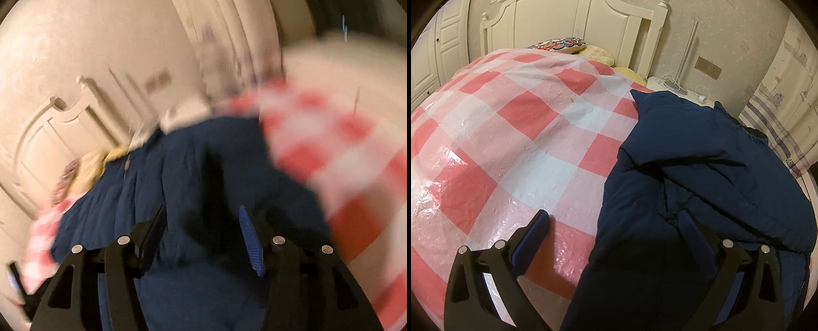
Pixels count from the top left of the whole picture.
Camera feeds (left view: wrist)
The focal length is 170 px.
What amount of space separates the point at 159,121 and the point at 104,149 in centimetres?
43.3

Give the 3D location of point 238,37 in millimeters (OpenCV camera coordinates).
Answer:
(78, -294, 295)

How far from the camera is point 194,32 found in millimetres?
529

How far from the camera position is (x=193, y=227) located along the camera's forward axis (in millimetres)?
145

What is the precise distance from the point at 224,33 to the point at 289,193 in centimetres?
55.2

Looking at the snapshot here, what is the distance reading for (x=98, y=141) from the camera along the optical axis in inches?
36.87

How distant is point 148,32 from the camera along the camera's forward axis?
2.211 feet

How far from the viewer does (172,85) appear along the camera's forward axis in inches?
35.76

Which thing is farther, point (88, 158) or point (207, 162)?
point (88, 158)

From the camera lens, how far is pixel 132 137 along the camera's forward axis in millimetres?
981

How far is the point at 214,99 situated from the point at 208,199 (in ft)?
2.149

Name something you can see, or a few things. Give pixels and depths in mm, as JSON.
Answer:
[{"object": "jacket", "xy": [193, 164], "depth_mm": 203}, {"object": "checked sheet", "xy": [343, 150], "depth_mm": 164}]

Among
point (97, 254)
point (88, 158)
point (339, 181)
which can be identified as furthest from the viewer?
point (88, 158)

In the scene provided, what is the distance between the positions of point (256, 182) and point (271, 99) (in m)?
0.233

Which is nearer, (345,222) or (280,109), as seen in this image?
(345,222)

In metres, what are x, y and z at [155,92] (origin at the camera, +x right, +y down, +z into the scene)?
(-0.292, -0.436, 0.910)

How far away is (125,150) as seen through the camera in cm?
92.3

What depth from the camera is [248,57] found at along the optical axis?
0.323 m
